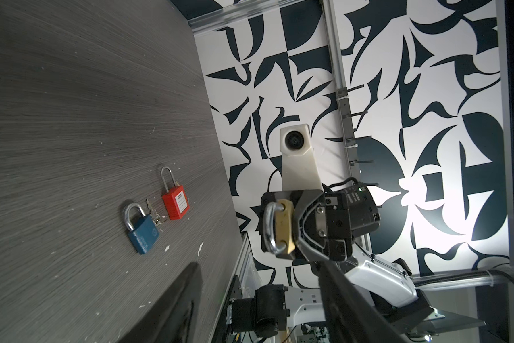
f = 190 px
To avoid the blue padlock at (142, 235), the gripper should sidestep right.
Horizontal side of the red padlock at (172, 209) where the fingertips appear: right
